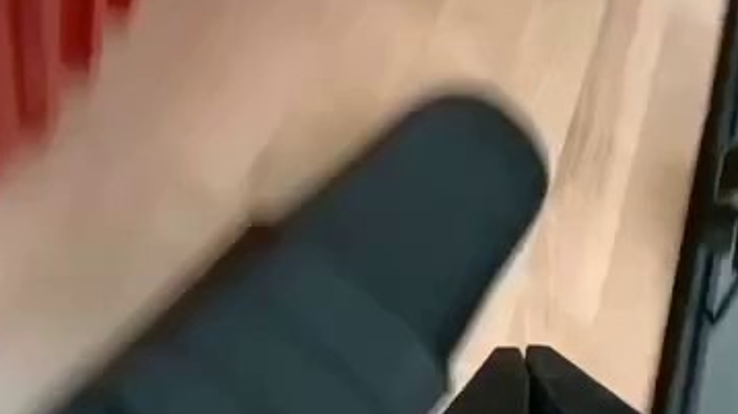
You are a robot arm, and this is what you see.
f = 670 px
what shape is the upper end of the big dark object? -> Rounded, like a blunt tongue
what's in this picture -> A large dark blue-grey object, out of focus, sits over a pale wooden surface, with something red at the top left and black parts at the right and bottom edges.
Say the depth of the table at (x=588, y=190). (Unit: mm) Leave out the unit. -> 375
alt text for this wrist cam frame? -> Blurry close-up of a dark, round-ended object over a light wood-grain surface.
